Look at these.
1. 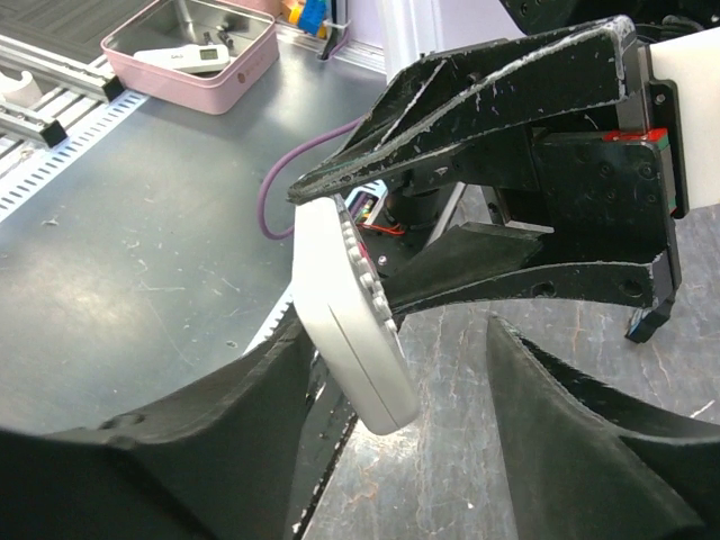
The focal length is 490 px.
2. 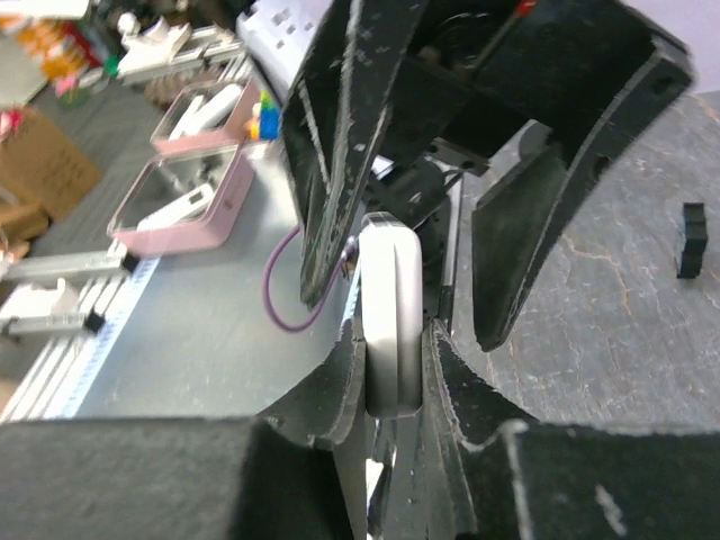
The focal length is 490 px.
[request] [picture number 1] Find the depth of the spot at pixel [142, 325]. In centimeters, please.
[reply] 52.0 cm
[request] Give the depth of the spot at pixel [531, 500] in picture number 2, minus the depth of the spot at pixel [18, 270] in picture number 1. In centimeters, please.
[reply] -52.6 cm
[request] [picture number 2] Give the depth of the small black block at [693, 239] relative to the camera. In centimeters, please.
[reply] 41.6 cm
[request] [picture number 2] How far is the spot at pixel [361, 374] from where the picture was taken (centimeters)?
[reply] 10.0 cm
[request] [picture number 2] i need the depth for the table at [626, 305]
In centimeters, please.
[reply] 46.9 cm
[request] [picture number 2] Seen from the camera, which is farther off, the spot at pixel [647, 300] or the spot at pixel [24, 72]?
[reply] the spot at pixel [24, 72]
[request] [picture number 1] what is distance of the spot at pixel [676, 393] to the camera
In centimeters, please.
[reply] 47.9 cm
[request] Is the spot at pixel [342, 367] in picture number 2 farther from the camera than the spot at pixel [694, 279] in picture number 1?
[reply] no
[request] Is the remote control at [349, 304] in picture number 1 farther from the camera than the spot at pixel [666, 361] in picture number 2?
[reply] no
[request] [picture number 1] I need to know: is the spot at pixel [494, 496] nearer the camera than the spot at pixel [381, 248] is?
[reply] yes
